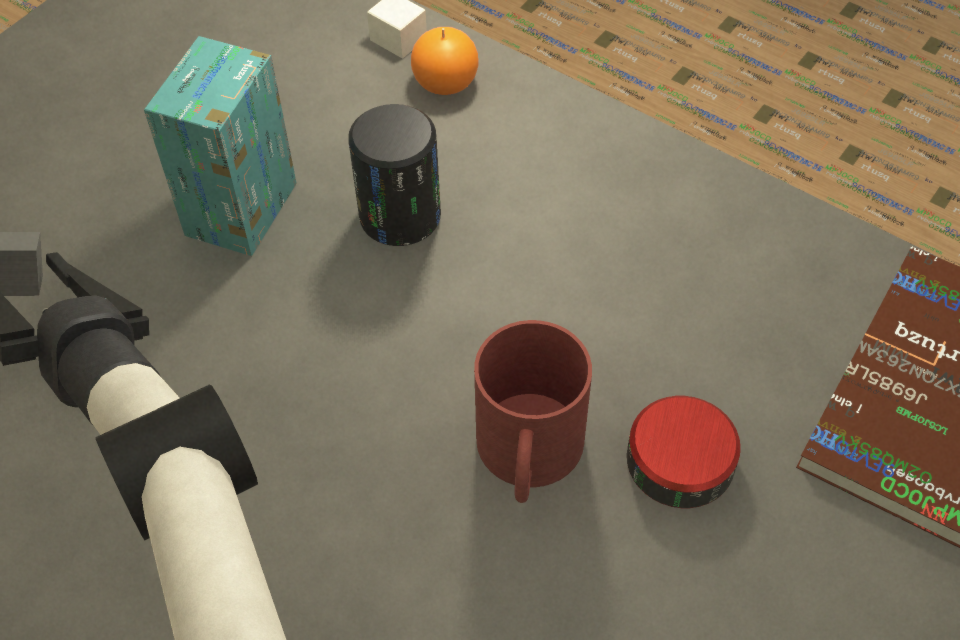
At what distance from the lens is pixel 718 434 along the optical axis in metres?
0.958

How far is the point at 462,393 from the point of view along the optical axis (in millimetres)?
1024

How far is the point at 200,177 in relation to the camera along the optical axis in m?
1.040

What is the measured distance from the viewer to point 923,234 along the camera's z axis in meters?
2.141

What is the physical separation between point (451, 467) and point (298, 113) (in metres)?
0.419

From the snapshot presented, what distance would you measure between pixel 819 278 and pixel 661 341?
157 millimetres

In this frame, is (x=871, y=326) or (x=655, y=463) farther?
(x=871, y=326)

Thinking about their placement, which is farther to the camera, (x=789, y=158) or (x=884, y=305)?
(x=789, y=158)

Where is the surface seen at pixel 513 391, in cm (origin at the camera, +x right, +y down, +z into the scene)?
(2.7, 5.8, 101.1)

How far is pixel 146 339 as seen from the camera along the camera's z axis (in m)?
1.059

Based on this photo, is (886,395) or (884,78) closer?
(886,395)

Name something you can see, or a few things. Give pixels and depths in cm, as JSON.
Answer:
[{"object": "box", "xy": [223, 144], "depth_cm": 99.3}, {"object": "can", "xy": [683, 451], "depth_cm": 95.0}]

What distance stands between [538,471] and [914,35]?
1.807 m

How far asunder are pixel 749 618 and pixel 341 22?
729 millimetres

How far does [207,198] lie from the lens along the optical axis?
3.482 ft

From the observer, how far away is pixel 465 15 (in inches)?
97.54

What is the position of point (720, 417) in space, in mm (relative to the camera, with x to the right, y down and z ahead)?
(186, 76, 967)

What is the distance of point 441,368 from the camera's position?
1038mm
